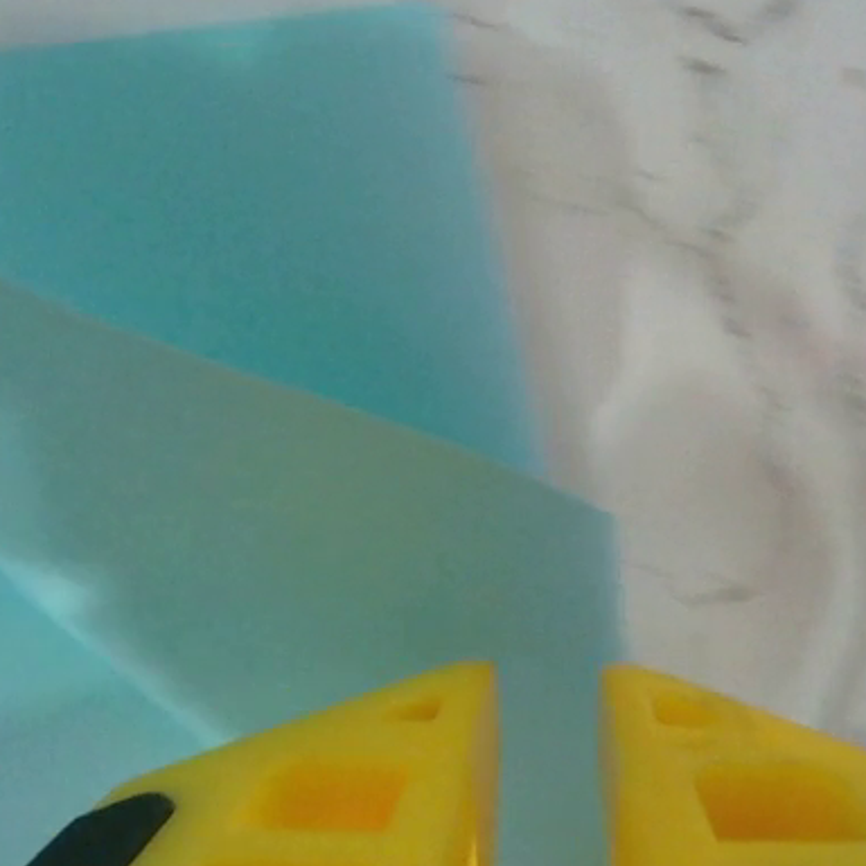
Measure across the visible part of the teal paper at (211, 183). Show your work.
Actual size ≈ 3.6 cm
Opposite edges: (156, 337), (269, 21)
Apparent size = √((269 − 156)² + (337 − 21)²) = 336 px
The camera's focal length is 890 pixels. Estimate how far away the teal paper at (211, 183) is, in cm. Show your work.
Distance = focal length × actual size / apparent size = 890 × 3.6 / 336 = 9.5 cm
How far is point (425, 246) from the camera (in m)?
0.11
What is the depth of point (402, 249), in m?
0.11
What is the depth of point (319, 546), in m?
0.11
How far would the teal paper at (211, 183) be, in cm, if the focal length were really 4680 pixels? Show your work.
Distance = focal length × actual size / apparent size = 4680 × 3.6 / 336 = 50.1 cm
